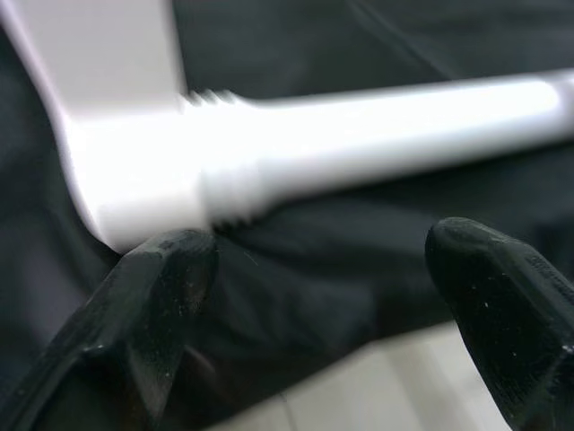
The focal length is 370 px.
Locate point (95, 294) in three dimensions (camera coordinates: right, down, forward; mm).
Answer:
(-34, 14, 63)

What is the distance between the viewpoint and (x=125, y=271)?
0.068 meters

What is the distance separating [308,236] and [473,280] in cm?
6.0

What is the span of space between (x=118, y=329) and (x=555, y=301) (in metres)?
0.071

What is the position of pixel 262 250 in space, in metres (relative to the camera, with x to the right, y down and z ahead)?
(-0.010, 0.012, 0.124)

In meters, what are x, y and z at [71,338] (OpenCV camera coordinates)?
(-0.035, 0.020, 0.057)

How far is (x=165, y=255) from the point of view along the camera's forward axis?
2.87 inches

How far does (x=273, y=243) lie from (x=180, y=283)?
5.2 cm

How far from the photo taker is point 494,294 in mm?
70

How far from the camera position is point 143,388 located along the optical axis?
0.063m

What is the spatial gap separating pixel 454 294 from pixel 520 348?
2.4 centimetres

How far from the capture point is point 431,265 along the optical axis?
9.8 centimetres

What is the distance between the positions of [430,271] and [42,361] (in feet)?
0.293

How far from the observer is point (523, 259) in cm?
6.8

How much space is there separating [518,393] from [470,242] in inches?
1.18

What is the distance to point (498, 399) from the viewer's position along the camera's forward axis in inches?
2.82

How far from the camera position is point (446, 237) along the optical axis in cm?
9.0

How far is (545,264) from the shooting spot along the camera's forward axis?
6.8cm
